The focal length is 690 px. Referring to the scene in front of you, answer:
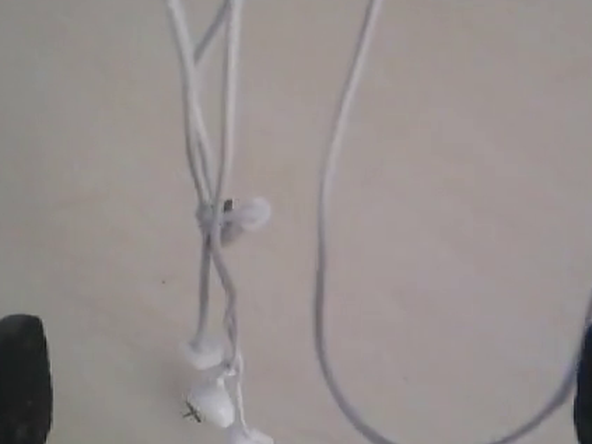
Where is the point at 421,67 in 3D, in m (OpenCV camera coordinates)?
(0.076, -0.093, 0.412)

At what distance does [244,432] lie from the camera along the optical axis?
299 millimetres

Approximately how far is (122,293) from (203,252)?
0.137 feet

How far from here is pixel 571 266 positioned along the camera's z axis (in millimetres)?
352

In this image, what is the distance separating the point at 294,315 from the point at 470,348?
84 mm

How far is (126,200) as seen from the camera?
35.0 cm

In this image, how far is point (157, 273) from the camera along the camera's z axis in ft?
1.089

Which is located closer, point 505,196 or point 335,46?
point 505,196

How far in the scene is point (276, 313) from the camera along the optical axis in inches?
12.87

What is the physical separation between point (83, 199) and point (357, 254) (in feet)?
0.458

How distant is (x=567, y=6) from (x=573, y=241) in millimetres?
181

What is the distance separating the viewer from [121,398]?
11.91 inches

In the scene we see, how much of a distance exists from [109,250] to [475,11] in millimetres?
275

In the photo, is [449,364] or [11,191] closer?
[449,364]

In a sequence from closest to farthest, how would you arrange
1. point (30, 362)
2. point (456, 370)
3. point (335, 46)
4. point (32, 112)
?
point (30, 362), point (456, 370), point (32, 112), point (335, 46)

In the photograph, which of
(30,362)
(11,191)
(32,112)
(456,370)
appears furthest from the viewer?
(32,112)

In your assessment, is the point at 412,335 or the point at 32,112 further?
the point at 32,112

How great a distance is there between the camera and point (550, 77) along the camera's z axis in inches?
16.39

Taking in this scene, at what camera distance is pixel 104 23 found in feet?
1.340

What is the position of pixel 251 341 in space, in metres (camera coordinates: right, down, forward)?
(-0.020, 0.054, 0.319)

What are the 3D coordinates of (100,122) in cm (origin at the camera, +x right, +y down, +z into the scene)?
(-10.5, -5.4, 37.2)

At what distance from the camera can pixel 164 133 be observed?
372 mm

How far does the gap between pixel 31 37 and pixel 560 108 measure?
312 mm
